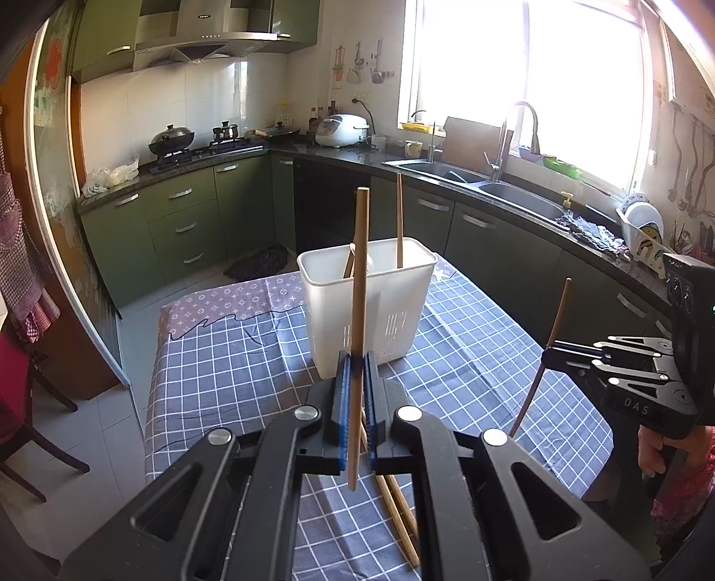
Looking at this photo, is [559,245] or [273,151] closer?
[559,245]

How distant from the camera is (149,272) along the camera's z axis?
1367 mm

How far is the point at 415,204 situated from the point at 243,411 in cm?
93.7

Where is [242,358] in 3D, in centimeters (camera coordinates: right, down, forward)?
(-16.1, 9.5, 36.5)

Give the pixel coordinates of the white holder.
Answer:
(372, 304)

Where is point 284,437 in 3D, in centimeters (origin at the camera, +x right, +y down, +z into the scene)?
(-2.0, 4.1, 6.8)

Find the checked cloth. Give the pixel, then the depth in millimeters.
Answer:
(233,358), 363 millimeters

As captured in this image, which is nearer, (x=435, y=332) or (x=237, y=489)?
(x=237, y=489)

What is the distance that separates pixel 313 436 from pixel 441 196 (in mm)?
971

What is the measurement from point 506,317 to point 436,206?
591 mm

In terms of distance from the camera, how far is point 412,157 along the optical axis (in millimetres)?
1359

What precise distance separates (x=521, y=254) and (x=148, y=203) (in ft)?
5.89

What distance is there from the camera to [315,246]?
5.442 feet

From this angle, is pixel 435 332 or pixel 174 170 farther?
pixel 174 170

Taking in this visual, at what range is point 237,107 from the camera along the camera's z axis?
5.464 ft

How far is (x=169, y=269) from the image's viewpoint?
1474 mm

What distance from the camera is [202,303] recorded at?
0.45 m

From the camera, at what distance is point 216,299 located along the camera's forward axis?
0.47m

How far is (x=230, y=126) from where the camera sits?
59.11 inches
